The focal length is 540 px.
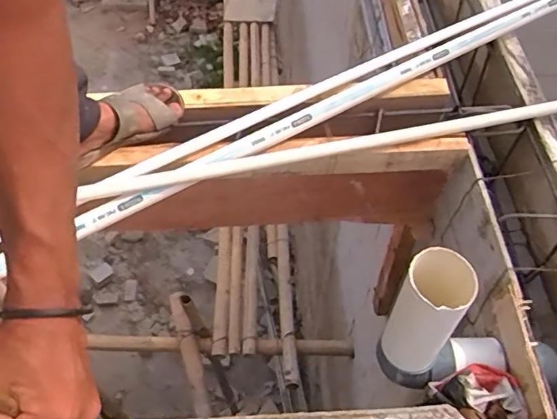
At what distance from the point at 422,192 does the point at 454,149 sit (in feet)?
0.462

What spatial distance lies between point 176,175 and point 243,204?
0.211 metres

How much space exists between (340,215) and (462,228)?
26.0 cm

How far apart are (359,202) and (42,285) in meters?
0.814

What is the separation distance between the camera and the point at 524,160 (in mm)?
998

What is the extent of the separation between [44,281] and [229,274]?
7.411 ft

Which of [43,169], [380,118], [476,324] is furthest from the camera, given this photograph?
[380,118]

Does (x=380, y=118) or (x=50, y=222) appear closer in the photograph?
(x=50, y=222)

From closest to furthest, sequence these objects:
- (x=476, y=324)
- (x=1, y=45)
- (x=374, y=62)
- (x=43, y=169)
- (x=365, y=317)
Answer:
(x=1, y=45) < (x=43, y=169) < (x=476, y=324) < (x=374, y=62) < (x=365, y=317)

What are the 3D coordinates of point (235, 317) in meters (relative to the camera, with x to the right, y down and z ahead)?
(-0.195, 0.488, 2.454)

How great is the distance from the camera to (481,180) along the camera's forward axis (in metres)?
0.890

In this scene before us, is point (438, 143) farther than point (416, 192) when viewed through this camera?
No

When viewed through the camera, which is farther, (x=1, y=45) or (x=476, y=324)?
(x=476, y=324)

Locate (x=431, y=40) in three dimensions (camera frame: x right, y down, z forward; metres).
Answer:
(0.303, -0.334, 1.072)

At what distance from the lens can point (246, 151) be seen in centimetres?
88.9

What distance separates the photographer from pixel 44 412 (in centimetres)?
31.8

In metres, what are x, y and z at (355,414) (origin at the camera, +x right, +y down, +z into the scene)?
(0.103, 0.275, 0.727)

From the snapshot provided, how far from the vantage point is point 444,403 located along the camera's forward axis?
0.730 m

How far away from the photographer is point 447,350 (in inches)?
31.28

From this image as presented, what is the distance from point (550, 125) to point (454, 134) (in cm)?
19.2

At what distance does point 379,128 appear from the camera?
972mm

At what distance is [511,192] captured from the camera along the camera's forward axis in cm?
102.7

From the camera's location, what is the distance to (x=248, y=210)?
1.067 metres
